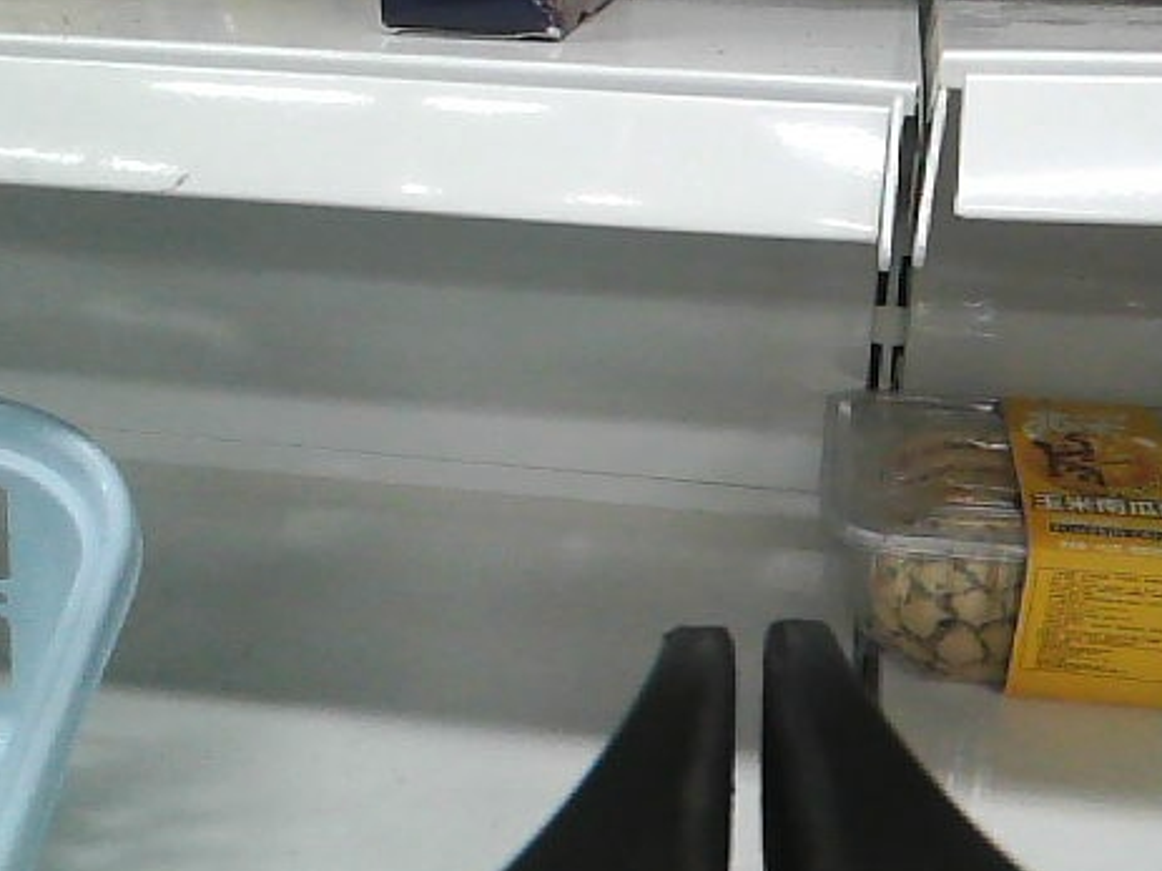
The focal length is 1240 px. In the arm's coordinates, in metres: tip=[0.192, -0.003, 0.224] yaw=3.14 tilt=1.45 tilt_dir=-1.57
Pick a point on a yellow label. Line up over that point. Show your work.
Yellow label: at (1095, 550)
Spot straight below the gripper: (738, 716)
Offset right in the image ≈ 0.152 m
Offset up in the image ≈ 0.317 m
Image right, in the arm's axes = (cos(yaw), sin(yaw)) = (cos(3.14), sin(3.14)) = (-1.000, 0.002)
Image up, in the arm's axes = (-sin(yaw), cos(yaw)) = (-0.002, -1.000)
Move = offset right × image right + offset up × image up = 0.152 × (-1.000, 0.002) + 0.317 × (-0.002, -1.000) = (-0.153, -0.317) m
New position = tip + move = (0.192, -0.003) + (-0.153, -0.317) = (0.039, -0.320) m
Length of the move = √((-0.153)² + (-0.317)²) = 0.352 m
Lined up before the move (within 0.02 m)? 0.352 ≥ 0.02, so no
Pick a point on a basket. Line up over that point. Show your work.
Basket: at (28, 648)
Spot straight below the gripper: (738, 716)
Offset right in the image ≈ -0.205 m
Offset up in the image ≈ 0.209 m
Image right, in the arm's axes = (cos(yaw), sin(yaw)) = (cos(3.14), sin(3.14)) = (-1.000, 0.002)
Image up, in the arm's axes = (-sin(yaw), cos(yaw)) = (-0.002, -1.000)
Move = offset right × image right + offset up × image up = -0.205 × (-1.000, 0.002) + 0.209 × (-0.002, -1.000) = (0.205, -0.209) m
New position = tip + move = (0.192, -0.003) + (0.205, -0.209) = (0.397, -0.212) m
Length of the move = √(0.205² + (-0.209)²) = 0.293 m
Lined up before the move (within 0.02 m)? 0.293 ≥ 0.02, so no
